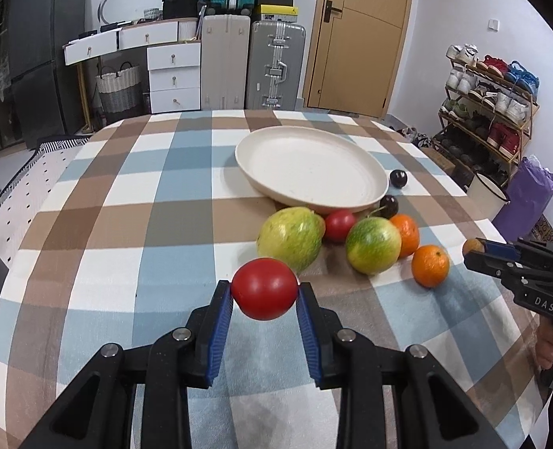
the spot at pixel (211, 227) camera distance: 9.2 inches
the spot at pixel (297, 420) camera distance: 4.6 inches
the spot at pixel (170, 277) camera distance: 7.2 inches
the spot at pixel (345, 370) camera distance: 2.5 inches
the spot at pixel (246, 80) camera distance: 54.0 inches
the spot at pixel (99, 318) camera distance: 5.6 inches
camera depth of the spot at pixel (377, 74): 75.2 inches
